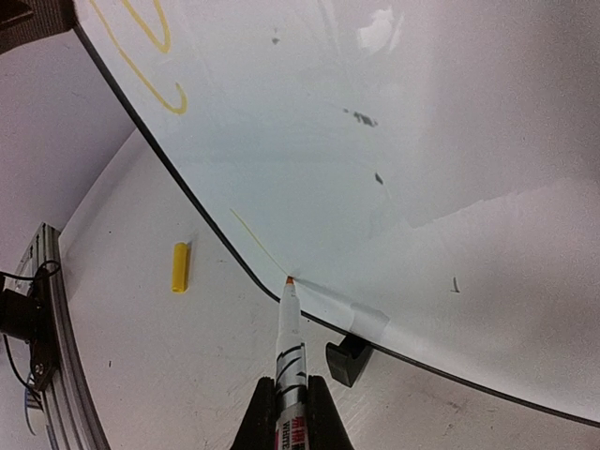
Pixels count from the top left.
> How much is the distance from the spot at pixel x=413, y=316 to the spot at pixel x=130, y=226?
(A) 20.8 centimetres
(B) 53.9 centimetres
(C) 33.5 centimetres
C
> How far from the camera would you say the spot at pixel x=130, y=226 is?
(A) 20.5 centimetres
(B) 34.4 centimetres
B
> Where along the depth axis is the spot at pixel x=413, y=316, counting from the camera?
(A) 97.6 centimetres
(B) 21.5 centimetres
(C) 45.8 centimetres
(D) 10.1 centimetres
D
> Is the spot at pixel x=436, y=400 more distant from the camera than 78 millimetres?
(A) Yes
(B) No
A
